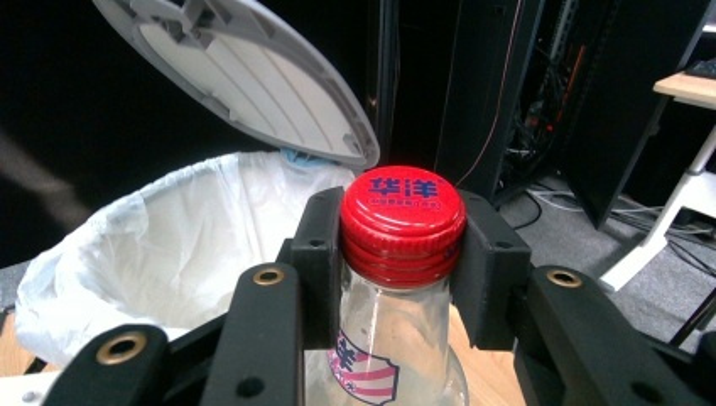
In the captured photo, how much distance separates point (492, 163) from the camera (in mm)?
1539

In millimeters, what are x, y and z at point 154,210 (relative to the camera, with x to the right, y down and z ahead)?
(-179, 7, 322)

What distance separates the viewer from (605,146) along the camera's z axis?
58.77 inches

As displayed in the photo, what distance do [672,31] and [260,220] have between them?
56.13 inches

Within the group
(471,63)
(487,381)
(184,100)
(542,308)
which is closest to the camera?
(542,308)

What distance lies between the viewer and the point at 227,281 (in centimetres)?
40.8

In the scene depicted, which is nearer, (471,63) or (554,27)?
(471,63)

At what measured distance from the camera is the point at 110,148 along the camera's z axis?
3.700 feet

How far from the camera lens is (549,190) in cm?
191.3

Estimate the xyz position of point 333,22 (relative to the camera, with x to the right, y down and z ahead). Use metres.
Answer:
(-0.086, -0.643, 1.311)

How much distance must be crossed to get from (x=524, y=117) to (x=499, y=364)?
1511 millimetres

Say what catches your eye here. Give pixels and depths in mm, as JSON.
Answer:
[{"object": "liner", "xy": [169, 229], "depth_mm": 339}]

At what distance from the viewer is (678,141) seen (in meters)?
1.507

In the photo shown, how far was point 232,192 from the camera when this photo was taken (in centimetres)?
37.7

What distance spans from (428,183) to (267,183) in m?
0.301

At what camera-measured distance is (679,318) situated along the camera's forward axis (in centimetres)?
125.0

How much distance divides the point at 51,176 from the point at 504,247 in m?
1.374

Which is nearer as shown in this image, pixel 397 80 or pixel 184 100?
pixel 184 100
